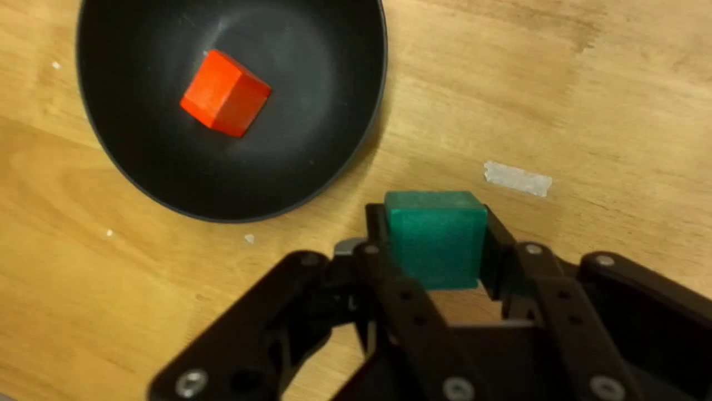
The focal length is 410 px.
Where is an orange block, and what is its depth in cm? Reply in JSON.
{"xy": [222, 92], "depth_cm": 23.4}
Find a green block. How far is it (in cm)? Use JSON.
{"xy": [435, 245], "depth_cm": 15.0}
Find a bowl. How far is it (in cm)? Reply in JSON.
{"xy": [300, 140], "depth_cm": 26.8}
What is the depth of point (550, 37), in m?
0.245
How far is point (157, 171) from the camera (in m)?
0.241
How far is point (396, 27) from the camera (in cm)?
25.9
